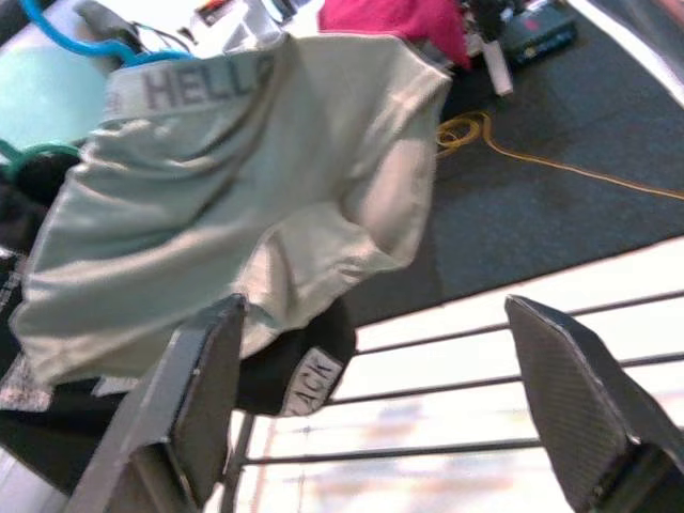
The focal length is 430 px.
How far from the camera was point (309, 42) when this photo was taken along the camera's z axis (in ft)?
1.014

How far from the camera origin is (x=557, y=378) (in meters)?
0.087

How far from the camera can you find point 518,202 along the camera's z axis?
1047 mm

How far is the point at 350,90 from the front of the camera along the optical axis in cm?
32.9

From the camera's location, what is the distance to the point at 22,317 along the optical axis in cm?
27.3

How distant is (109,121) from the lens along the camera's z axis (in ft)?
0.874

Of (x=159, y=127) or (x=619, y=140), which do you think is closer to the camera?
(x=159, y=127)

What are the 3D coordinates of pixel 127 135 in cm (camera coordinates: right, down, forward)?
(-13.2, -7.2, 26.6)

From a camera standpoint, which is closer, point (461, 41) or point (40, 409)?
point (40, 409)

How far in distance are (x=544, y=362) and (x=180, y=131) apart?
0.838 feet

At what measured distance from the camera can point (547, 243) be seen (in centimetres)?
92.0

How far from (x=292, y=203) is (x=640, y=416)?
0.905 feet

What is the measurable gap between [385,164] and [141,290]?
0.203 m

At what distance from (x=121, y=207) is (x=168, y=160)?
43 millimetres

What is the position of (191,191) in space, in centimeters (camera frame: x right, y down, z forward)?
(-10.1, -4.0, 29.2)

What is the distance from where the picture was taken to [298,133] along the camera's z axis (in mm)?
317

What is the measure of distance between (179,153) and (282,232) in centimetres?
8.9

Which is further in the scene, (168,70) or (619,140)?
(619,140)

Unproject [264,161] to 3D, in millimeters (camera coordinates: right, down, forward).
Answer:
(-56, -64, 310)

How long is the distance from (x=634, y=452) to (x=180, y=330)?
82 millimetres

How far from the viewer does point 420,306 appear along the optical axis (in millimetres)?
953
